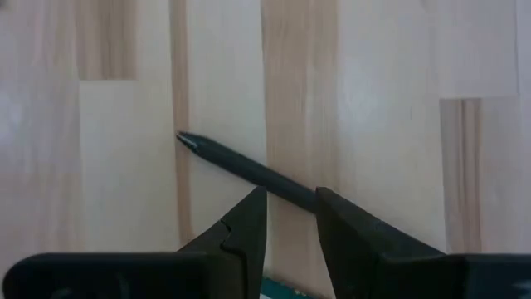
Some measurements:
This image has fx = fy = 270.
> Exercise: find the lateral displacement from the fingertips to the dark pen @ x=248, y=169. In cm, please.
1.9 centimeters to the left.
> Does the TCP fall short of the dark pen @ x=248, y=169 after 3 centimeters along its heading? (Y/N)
N.
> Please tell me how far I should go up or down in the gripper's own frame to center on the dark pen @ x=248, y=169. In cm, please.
0.4 centimeters up.
